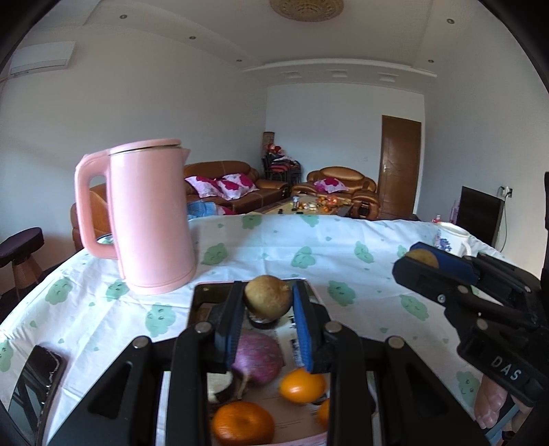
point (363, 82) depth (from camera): 311.5 centimeters
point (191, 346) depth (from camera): 6.5 centimeters
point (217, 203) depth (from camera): 219.0 centimeters
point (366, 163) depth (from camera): 377.1 centimeters
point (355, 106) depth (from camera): 347.9 centimeters
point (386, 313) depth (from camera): 25.9 centimeters
